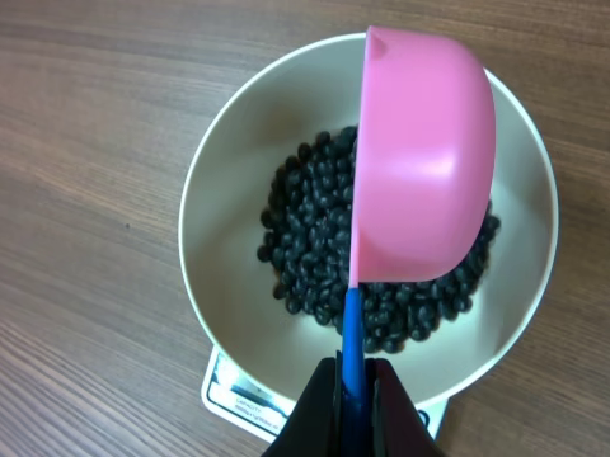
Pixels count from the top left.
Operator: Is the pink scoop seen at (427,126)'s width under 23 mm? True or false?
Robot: False
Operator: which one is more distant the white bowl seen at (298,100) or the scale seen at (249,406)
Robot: The scale
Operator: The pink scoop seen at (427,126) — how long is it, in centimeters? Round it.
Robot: ~7 cm
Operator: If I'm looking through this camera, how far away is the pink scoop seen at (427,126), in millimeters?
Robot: ~100 mm
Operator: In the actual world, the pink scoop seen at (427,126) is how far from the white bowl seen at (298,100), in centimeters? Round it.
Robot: ~14 cm
